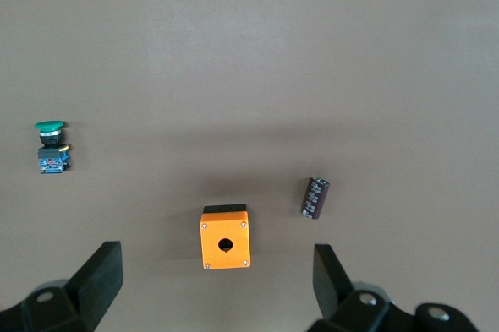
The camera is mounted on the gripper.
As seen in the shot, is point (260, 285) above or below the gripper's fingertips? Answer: below
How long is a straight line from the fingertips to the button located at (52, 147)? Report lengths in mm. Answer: 437 mm
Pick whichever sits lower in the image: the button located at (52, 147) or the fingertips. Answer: the fingertips
